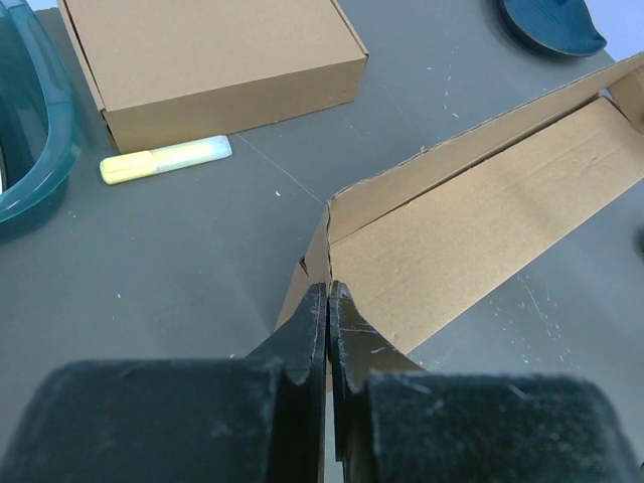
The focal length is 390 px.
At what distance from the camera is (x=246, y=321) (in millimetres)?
340

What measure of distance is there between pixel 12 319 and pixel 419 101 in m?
0.46

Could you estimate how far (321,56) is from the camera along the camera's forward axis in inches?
15.31

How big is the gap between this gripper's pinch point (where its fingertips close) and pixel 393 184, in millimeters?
64

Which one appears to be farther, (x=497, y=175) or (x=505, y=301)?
(x=505, y=301)

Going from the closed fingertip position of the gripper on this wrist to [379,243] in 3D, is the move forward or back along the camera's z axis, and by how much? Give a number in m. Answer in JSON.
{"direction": "forward", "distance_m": 0.045}

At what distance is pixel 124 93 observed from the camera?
0.33 m

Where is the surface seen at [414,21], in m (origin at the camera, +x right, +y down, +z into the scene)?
(0.119, -0.302, 0.534)

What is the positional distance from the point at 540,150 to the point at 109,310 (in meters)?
0.34

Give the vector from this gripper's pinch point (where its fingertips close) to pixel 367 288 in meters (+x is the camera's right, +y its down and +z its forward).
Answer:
(0.018, 0.002, 0.035)

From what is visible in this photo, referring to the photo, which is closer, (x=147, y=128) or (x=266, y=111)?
(x=147, y=128)

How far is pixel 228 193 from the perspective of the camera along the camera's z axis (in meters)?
0.38

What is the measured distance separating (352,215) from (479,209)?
80 mm

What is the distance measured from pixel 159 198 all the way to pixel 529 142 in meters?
0.31

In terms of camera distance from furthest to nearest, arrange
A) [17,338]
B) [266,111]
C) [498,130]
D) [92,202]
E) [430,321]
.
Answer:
[266,111] > [92,202] > [17,338] > [498,130] > [430,321]

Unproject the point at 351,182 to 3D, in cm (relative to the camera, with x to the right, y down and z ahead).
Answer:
(2.6, -6.3, 41.6)

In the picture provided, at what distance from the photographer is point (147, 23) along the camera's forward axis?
356 mm

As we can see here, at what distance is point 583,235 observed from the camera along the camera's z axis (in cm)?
46.0

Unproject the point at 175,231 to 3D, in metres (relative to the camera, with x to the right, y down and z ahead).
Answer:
(-0.137, -0.009, 0.355)

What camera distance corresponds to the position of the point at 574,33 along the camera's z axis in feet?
1.88

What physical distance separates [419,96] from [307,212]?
0.728 ft

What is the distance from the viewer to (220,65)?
14.08 inches

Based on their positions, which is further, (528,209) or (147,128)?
(147,128)

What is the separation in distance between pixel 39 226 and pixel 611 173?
1.411ft

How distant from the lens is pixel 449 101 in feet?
1.61

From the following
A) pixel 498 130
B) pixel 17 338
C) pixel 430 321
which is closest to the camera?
pixel 430 321

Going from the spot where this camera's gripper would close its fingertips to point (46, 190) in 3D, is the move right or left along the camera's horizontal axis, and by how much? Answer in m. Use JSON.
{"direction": "left", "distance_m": 0.193}
